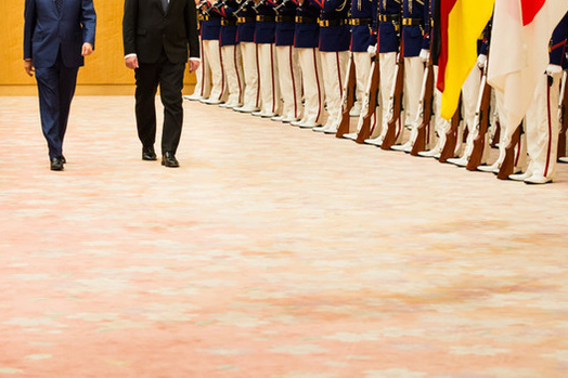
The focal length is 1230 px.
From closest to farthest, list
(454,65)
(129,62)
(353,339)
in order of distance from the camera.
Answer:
(353,339) → (454,65) → (129,62)

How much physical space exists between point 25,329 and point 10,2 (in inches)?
535

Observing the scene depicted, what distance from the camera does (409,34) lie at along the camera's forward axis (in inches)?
413

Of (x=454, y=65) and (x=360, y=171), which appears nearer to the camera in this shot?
(x=454, y=65)

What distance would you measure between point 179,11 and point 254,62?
5.66 metres

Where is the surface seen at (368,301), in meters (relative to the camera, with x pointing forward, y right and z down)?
(5.08, 0.34, 0.46)

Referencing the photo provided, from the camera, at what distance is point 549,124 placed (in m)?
8.81

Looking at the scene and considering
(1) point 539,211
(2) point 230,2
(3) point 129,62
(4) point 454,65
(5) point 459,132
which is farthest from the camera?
(2) point 230,2

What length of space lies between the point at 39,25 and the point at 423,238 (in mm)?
3928

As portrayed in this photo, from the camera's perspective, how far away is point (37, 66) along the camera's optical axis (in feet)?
30.0

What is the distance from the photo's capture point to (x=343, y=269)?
571 centimetres

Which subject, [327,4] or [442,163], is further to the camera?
[327,4]

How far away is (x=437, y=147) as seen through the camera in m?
10.5

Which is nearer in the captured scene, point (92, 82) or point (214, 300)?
point (214, 300)

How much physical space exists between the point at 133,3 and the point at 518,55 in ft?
14.6

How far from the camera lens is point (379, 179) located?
8.94 metres

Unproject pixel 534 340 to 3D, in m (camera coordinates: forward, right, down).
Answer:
(4.49, 0.90, 0.54)

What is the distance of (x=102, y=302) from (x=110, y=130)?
295 inches

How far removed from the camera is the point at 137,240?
6338 millimetres

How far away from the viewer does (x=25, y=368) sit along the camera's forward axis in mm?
4037

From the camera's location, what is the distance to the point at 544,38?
5.65m

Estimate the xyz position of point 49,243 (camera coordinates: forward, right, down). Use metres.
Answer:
(6.24, -1.19, 0.28)

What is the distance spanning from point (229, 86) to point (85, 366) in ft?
39.7
